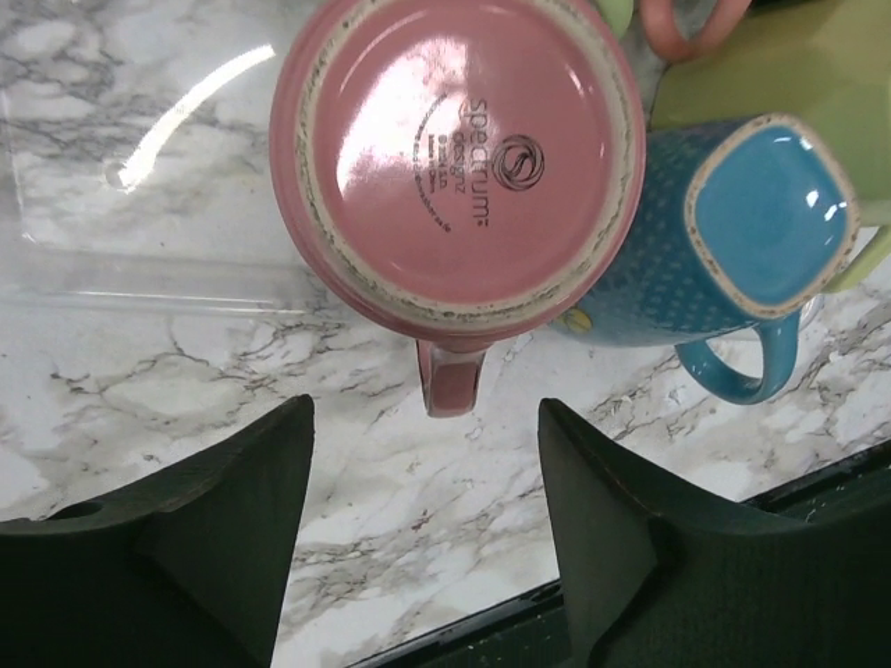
Q1. my fingertips and the pink mug seen at [455, 139], less than 43 millimeters apart? Yes or no?
A1. no

Q2. Exercise: find the lateral displacement from the fingertips to the green mug seen at [812, 61]. Report lengths in mm.
A2. right: 116 millimeters

Q3. How far past the fingertips, in the pointing direction, is the green mug seen at [812, 61] (mm)?
A3. about 88 millimeters

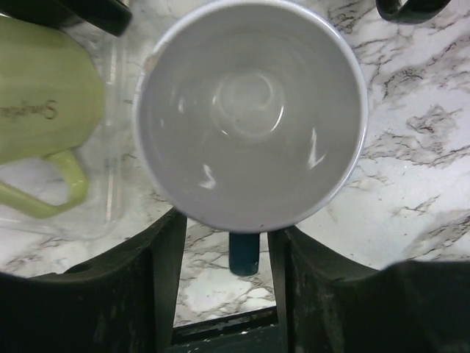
Q4. my fingertips and the green mug, less than 240 millimeters apart? Yes or no?
A4. yes

